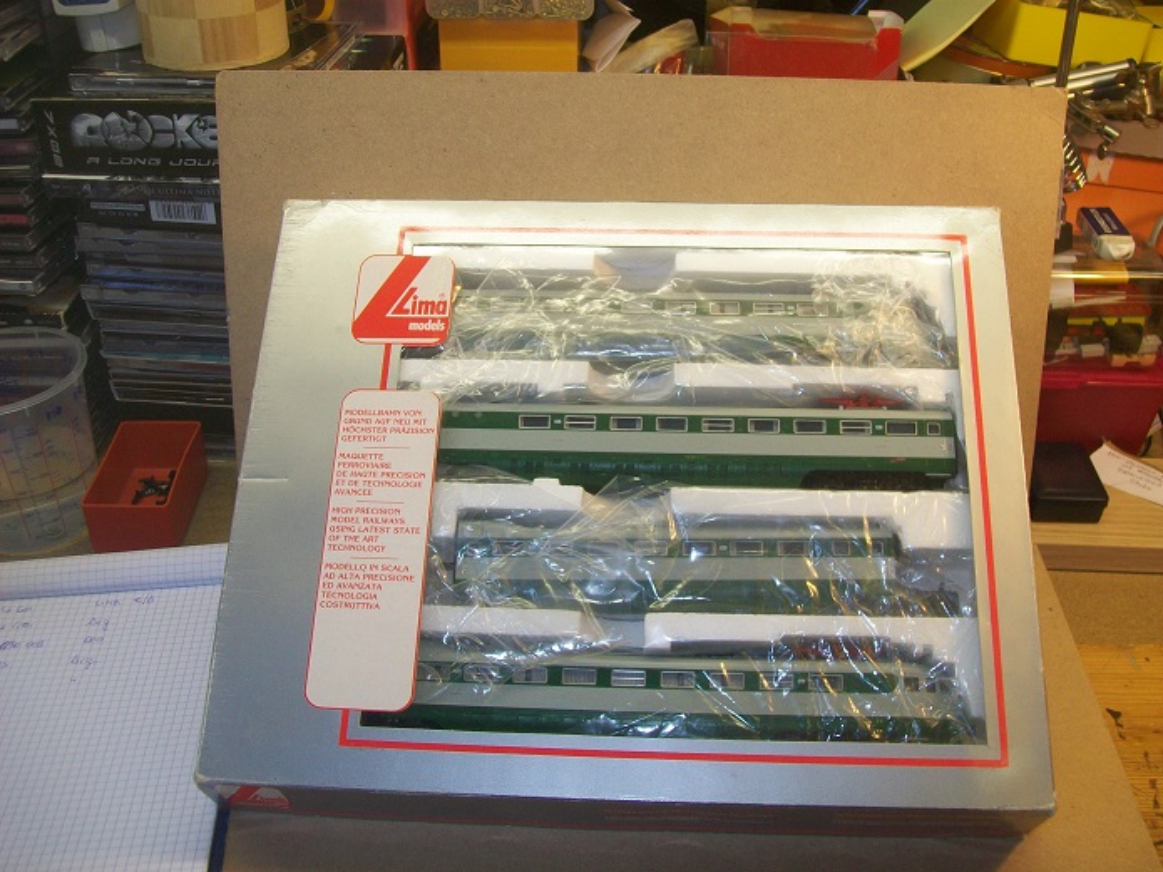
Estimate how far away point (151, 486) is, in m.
0.756
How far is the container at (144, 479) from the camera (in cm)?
77.6
